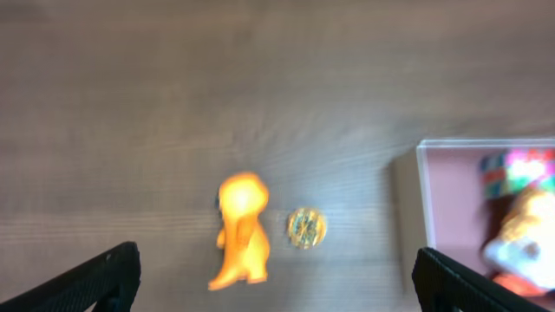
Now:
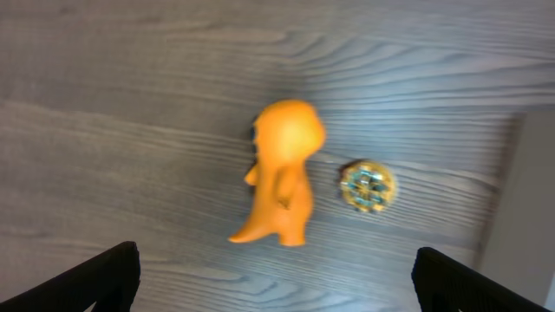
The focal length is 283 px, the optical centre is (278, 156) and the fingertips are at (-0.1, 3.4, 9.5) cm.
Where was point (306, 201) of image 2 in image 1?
[262, 243]
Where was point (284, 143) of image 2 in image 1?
[239, 202]
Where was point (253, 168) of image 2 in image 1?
[221, 230]
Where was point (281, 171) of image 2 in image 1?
[240, 222]
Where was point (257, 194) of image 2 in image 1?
[226, 247]
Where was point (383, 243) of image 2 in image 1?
[330, 273]
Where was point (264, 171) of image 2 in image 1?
[228, 225]
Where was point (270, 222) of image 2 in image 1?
[238, 263]
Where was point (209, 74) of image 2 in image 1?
[182, 170]
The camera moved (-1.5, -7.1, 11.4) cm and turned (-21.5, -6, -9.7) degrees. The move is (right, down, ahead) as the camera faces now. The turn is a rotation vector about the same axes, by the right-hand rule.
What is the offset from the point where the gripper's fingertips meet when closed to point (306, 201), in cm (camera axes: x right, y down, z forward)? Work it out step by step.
Same point in image 1: (262, 243)
Lens distortion: small
Without the rotation = (262, 243) rotated by (21.5, 6, 9.7) degrees = (287, 133)
Parallax in y = 133 - 201 = -68 px
Pixels from centre = 133 - 156 = -23 px
Depth = (focal length · move down - pixels from centre · move ahead) / parallax = (283 · (-7.1) - (-23) · 11.4) / (-68) = (-2009.3 - (-262.2)) / (-68) = -1747.1 / (-68) = 25.7 cm
Right of the camera = (x - centre x) · depth / focal length = (306 - 278) · 25.7 / 283 = 2.5 cm
Down from the camera = (y - centre y) · depth / focal length = (201 - 156) · 25.7 / 283 = 4.1 cm
From the fingertips = (right, down, depth) - fingertips = (2.5, 4.1, 25.7) - (-0.1, 3.4, 9.5) = (2.6, 0.7, 16.2) cm
Between the fingers? no
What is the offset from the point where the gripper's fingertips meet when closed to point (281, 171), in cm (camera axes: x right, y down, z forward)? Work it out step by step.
Same point in image 1: (240, 222)
Lens distortion: small
Without the rotation = (240, 222) rotated by (21.5, 6, 9.7) degrees = (269, 110)
Parallax in y = 110 - 171 = -61 px
Pixels from centre = 110 - 156 = -46 px
Depth = (focal length · move down - pixels from centre · move ahead) / parallax = (283 · (-7.1) - (-46) · 11.4) / (-61) = (-2009.3 - (-524.4)) / (-61) = -1484.9 / (-61) = 24.3 cm
Right of the camera = (x - centre x) · depth / focal length = (281 - 278) · 24.3 / 283 = 0.3 cm
Down from the camera = (y - centre y) · depth / focal length = (171 - 156) · 24.3 / 283 = 1.3 cm
From the fingertips = (right, down, depth) - fingertips = (0.3, 1.3, 24.3) - (-0.1, 3.4, 9.5) = (0.4, -2.1, 14.8) cm
Between the fingers? no
